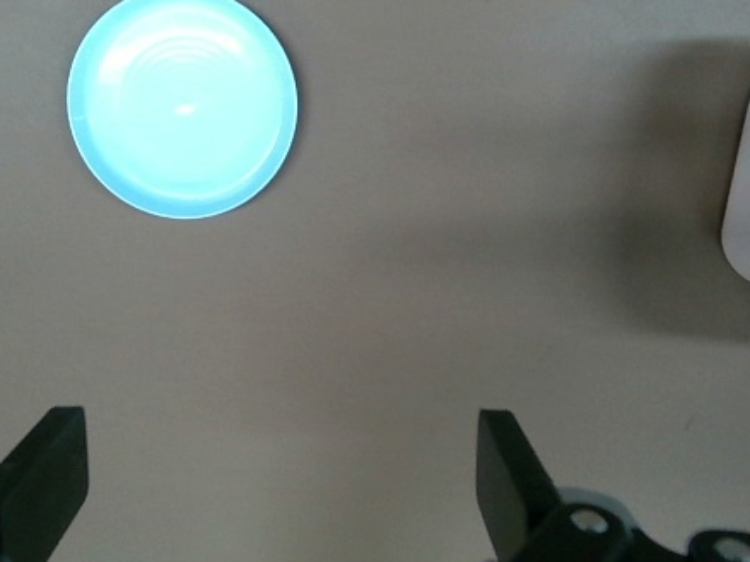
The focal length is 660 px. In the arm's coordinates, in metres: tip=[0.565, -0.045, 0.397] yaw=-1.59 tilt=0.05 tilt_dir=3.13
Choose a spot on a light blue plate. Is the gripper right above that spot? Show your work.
Light blue plate: at (183, 96)
Where the gripper would land: (311, 203)
Offset right in the image ~ -0.102 m
Offset up in the image ~ 0.092 m
Image right, in the arm's axes = (cos(yaw), sin(yaw)) = (cos(-1.59), sin(-1.59)) = (-0.019, -1.000)
Image up, in the arm's axes = (-sin(yaw), cos(yaw)) = (1.000, -0.019)
Move = offset right * image right + offset up * image up = -0.102 * (-0.019, -1.000) + 0.092 * (1.000, -0.019) = (0.094, 0.100) m
Target = tip + move = (0.565, -0.045) + (0.094, 0.100) = (0.659, 0.055) m
Distance to move = sqrt(0.094**2 + 0.100**2) = 0.137 m
Lined up (within 0.02 m)? 0.137 >= 0.02, so no
